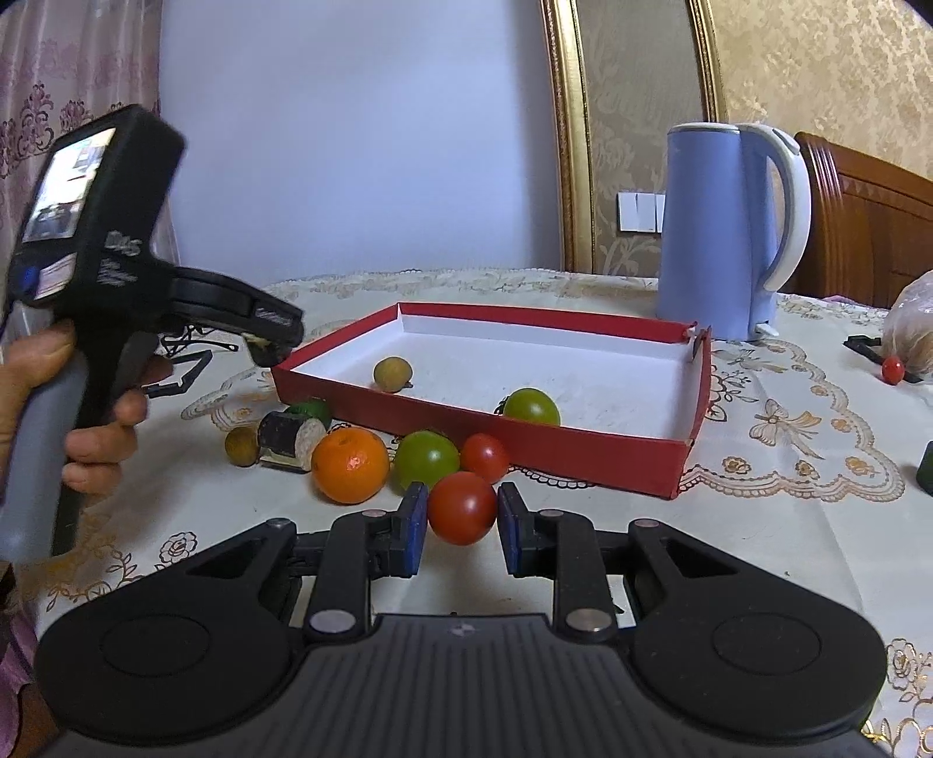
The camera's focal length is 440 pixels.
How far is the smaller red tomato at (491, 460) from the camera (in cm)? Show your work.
Real span ≈ 2.8 cm
Edge pixels: (463, 445), (508, 470)
Span in the image = √((508 − 463)² + (470 − 445)²) = 51 px
Depth = focal length × real span ÷ span in the image = 440 × 2.8 ÷ 51 = 24.2 cm
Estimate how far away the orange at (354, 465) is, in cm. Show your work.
Real span ≈ 4.3 cm
Edge pixels: (311, 465), (389, 465)
Span in the image = 389 − 311 = 78 px
Depth = focal length × real span ÷ span in the image = 440 × 4.3 ÷ 78 = 24.3 cm
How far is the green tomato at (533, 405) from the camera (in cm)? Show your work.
Real span ≈ 3.3 cm
Edge pixels: (504, 400), (559, 410)
Span in the image = √((559 − 504)² + (410 − 400)²) = 56 px
Depth = focal length × real span ÷ span in the image = 440 × 3.3 ÷ 56 = 25.9 cm
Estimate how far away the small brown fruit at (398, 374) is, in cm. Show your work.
Real span ≈ 3.2 cm
Edge pixels: (372, 374), (413, 374)
Span in the image = 413 − 372 = 41 px
Depth = focal length × real span ÷ span in the image = 440 × 3.2 ÷ 41 = 34.3 cm
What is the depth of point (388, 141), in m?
0.985
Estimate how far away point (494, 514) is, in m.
0.133
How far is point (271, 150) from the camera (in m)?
1.030
